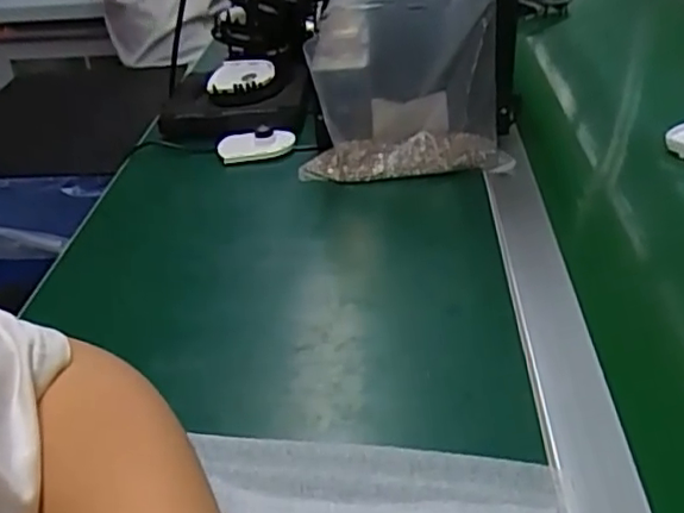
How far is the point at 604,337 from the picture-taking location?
1927mm

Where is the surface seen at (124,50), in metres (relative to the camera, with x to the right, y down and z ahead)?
(-0.483, -0.455, 1.536)

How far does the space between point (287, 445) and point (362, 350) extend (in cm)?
9.0

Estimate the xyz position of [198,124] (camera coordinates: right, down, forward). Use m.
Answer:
(-0.155, -0.141, 0.746)

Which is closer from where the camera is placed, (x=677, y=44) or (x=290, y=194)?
(x=290, y=194)

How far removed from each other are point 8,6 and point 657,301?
1.970 meters

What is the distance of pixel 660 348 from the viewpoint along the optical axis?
1.766 metres

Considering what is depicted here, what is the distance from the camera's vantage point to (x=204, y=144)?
0.711 m

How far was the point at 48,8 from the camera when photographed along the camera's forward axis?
195.4cm

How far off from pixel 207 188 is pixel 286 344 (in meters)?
0.259

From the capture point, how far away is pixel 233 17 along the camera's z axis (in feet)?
2.781

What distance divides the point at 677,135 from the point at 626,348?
1330 millimetres

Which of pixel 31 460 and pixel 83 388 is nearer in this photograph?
pixel 31 460

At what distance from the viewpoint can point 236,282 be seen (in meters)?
0.526

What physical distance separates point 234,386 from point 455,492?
14.9cm

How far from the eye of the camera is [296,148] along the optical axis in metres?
0.699

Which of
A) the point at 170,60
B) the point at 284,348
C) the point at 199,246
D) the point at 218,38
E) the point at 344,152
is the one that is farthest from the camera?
the point at 170,60

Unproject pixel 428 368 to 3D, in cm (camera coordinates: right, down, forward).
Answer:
(5.2, 6.8, 42.4)

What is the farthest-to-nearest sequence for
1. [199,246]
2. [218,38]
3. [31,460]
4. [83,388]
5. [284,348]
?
[218,38]
[199,246]
[284,348]
[83,388]
[31,460]

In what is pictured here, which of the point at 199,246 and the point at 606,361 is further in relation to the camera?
the point at 606,361

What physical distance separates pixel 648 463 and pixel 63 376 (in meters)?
1.799

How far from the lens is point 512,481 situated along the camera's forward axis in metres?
0.349

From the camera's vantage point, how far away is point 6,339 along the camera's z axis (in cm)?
30.6
